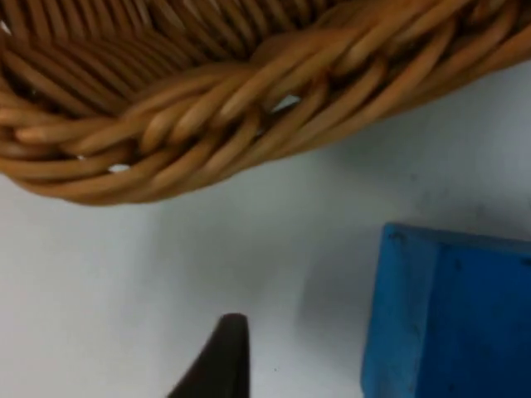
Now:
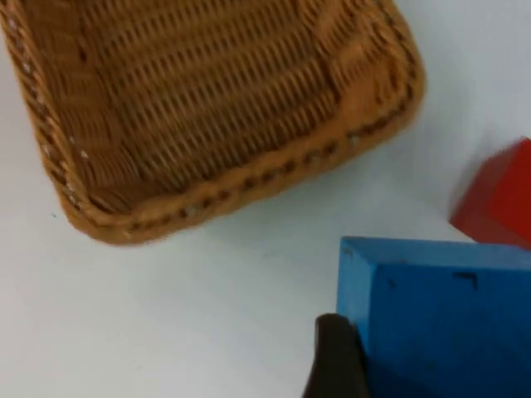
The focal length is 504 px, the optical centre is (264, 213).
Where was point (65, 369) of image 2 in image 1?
out of view
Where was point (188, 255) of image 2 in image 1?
[261, 197]
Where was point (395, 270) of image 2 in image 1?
on the gripper
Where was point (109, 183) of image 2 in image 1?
[75, 37]
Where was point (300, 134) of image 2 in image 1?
out of view
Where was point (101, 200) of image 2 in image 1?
[43, 78]
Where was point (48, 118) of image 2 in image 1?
out of view
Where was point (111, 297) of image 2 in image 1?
[115, 278]
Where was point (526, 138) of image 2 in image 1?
out of view
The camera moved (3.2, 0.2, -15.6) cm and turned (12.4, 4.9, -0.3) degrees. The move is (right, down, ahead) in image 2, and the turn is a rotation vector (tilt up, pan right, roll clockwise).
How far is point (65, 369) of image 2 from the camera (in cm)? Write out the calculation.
In image 1: out of view, so can't triangulate
Estimated depth ≈ 28.7 cm
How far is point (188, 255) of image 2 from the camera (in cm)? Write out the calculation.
In image 1: (261, 197)
Lens distortion: small
Corrected for the turn = (261, 197) rotated by (-12.4, -4.9, 0.3) degrees = (217, 307)
Disparity in y = 307 - 255 = 52 px
Pixels from centre = 307 - 213 = 94 px
Depth = (focal length * move down - pixels from centre * move ahead) / disparity = (504 * 0.2 - 94 * (-15.6)) / 52 = (100.8 - (-1466.4)) / 52 = 1567.2 / 52 = 30.1 cm
